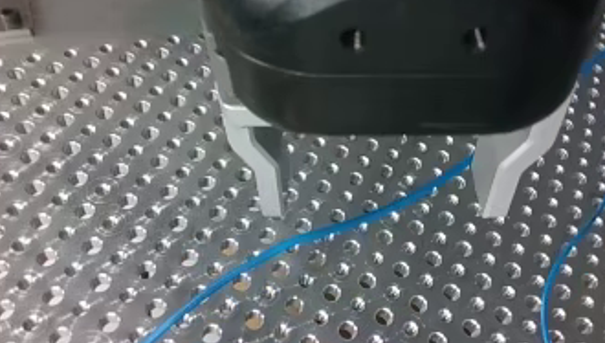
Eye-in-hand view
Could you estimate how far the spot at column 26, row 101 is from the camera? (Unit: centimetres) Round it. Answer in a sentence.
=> The range from the camera to the spot at column 26, row 101 is 32 centimetres.
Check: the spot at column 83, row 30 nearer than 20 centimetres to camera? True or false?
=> false
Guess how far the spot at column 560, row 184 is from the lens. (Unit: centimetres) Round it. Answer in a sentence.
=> The spot at column 560, row 184 appears at a camera distance of 34 centimetres.
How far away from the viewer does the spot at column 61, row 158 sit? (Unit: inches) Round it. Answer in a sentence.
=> The depth of the spot at column 61, row 158 is 12 inches.
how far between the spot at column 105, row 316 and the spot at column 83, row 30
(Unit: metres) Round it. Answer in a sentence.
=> The spot at column 105, row 316 and the spot at column 83, row 30 sit about 0.19 metres from each other.
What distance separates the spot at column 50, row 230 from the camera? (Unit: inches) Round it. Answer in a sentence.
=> Relative to the camera, the spot at column 50, row 230 sits at a depth of 11 inches.
